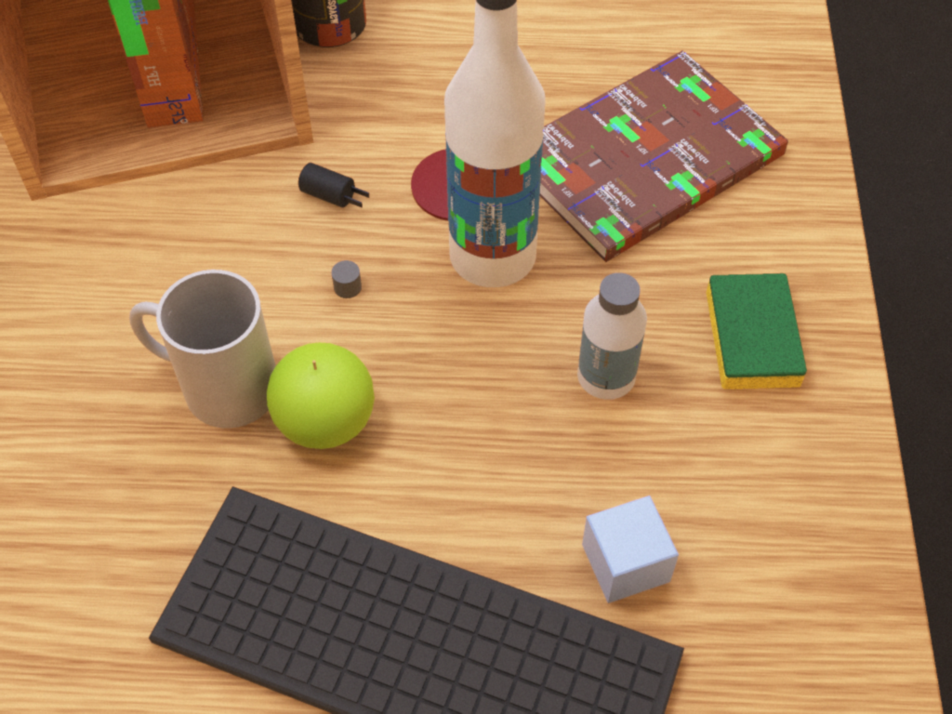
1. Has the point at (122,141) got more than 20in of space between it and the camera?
yes
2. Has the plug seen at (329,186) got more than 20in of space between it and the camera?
yes
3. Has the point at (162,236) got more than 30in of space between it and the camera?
yes
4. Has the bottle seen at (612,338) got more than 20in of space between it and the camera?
yes
